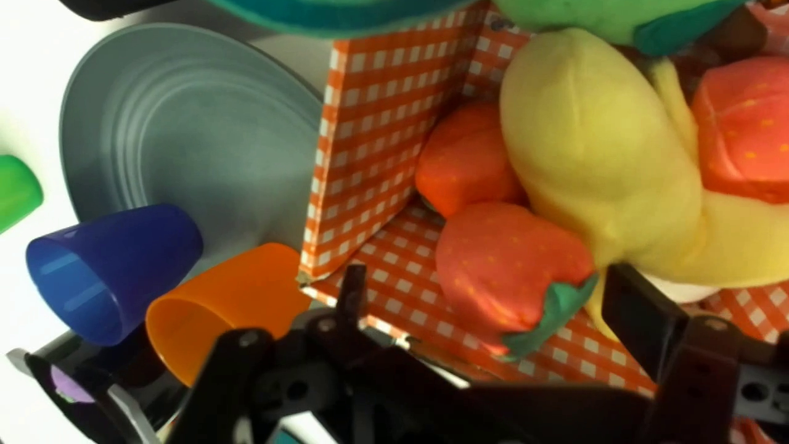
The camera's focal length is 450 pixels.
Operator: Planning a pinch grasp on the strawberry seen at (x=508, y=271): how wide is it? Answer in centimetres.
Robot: ~5.2 centimetres
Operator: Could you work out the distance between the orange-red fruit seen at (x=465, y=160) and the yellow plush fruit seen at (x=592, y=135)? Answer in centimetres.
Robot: ~5.3 centimetres
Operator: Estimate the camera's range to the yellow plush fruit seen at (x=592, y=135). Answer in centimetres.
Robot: ~12.6 centimetres
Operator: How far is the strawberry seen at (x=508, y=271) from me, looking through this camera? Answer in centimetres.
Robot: ~14.0 centimetres
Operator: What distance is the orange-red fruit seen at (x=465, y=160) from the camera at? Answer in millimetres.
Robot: ~171 millimetres
